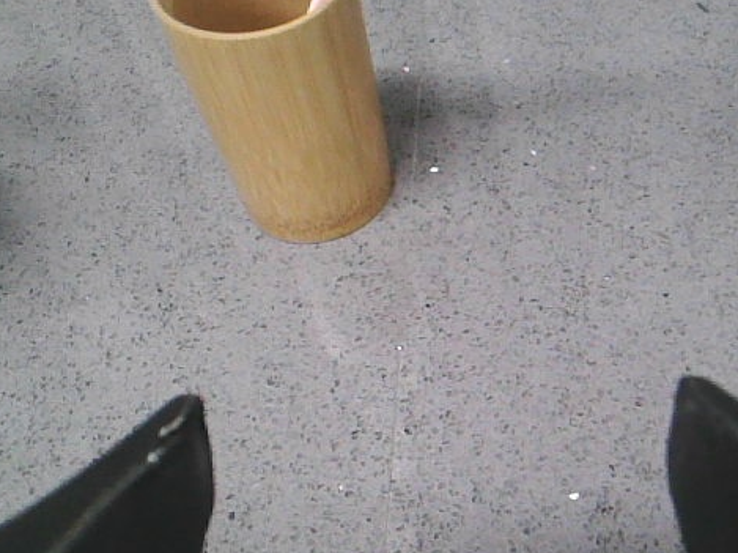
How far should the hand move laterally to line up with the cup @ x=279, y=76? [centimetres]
left: 6.3
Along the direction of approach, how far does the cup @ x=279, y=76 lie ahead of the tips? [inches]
7.8
